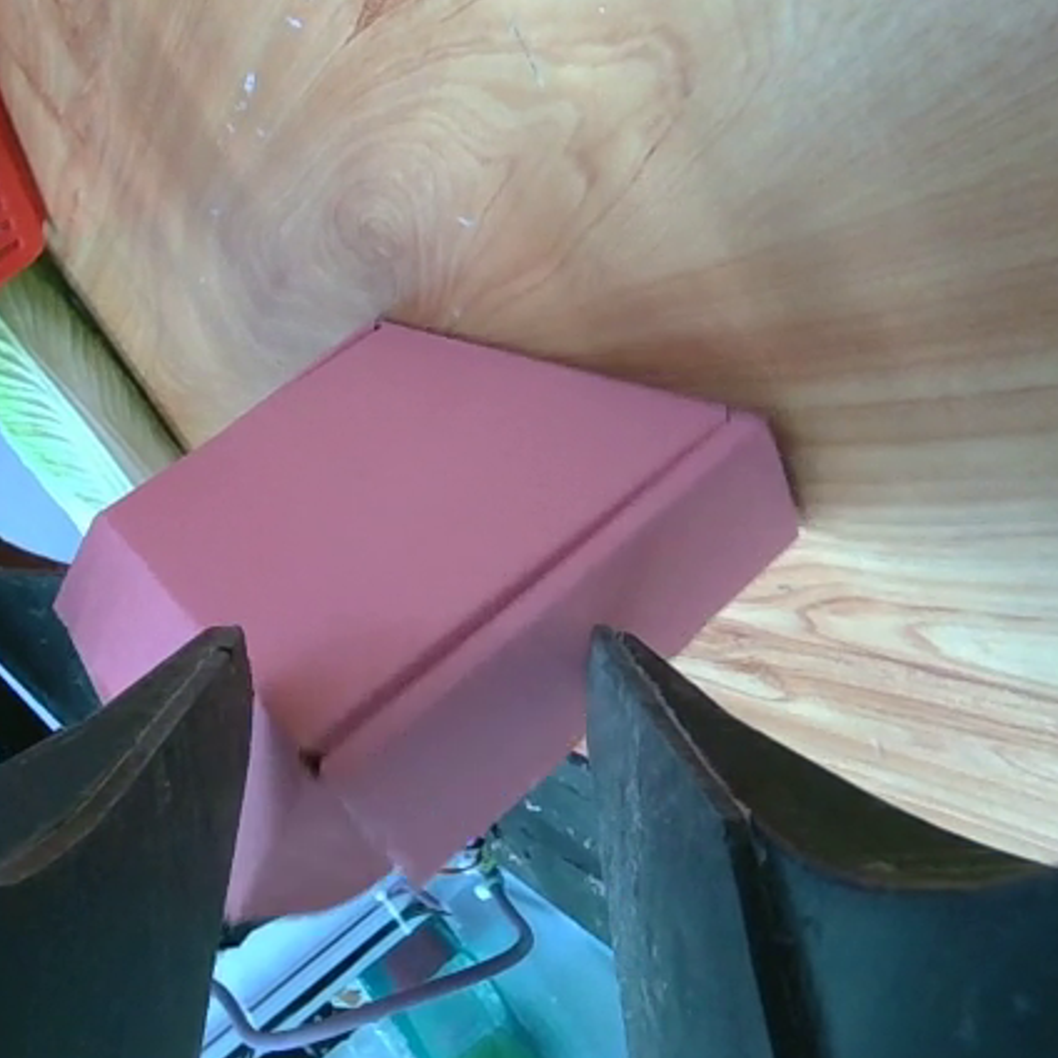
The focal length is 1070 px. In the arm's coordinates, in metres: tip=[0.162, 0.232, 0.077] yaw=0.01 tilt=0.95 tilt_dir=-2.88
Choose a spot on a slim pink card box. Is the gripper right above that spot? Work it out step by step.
Slim pink card box: at (467, 500)
Where the gripper would land: (391, 647)
Error right in the picture: about -0.016 m, after correcting for the viewing angle (in raw pixels, the point is right of the landing spot)
Error up in the picture: about -0.009 m, after correcting for the viewing angle (in raw pixels, the point is above the landing spot)
Picture right, in the arm's axes = (cos(yaw), sin(yaw)) = (cos(0.01), sin(0.01)) = (1.000, 0.010)
Picture up, in the arm's axes = (-sin(yaw), cos(yaw)) = (-0.010, 1.000)
Move = error right * picture right + error up * picture up = -0.016 * (1.000, 0.010) + (-0.009) * (-0.010, 1.000) = (-0.016, -0.009) m
New position = tip + move = (0.162, 0.232) + (-0.016, -0.009) = (0.146, 0.223) m
Distance to move = sqrt((-0.016)^2 + (-0.009)^2) = 0.018 m
Lined up (within 0.02 m)? 0.018 < 0.02, so yes
